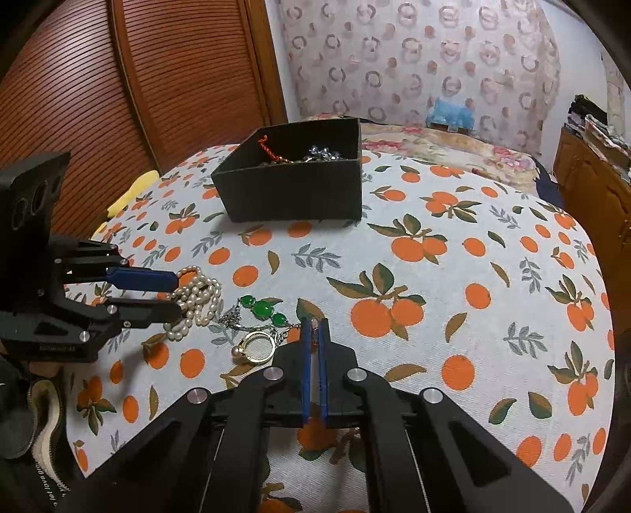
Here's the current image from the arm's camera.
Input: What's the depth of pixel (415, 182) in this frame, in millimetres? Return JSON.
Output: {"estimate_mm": 234}
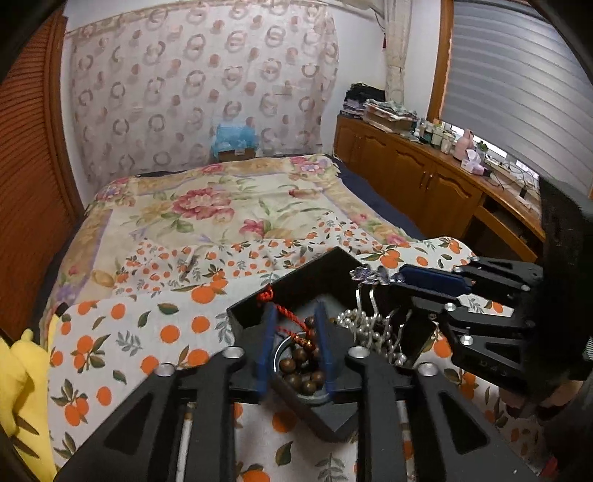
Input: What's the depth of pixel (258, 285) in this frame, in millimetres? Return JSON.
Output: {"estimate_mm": 250}
